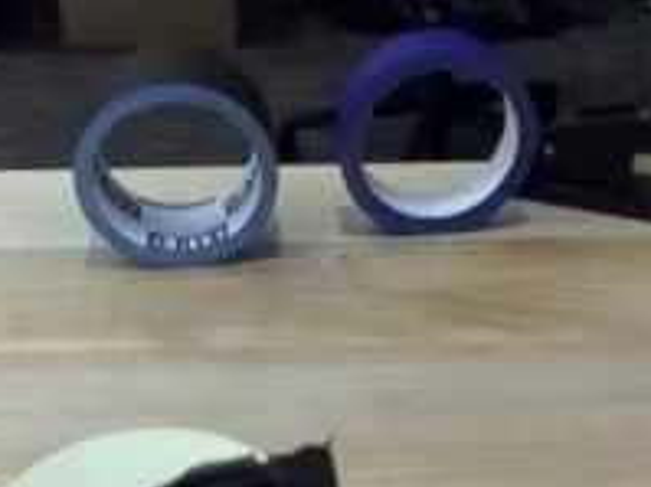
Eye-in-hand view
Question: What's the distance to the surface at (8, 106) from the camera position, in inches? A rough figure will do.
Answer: 119 inches

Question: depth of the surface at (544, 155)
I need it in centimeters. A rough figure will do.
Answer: 63 centimeters

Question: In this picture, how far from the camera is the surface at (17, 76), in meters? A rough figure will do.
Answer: 3.19 meters

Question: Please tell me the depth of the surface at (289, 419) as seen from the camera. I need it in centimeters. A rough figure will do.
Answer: 47 centimeters

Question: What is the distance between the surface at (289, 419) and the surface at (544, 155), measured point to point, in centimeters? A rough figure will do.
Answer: 23 centimeters

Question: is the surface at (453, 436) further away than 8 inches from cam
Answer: yes

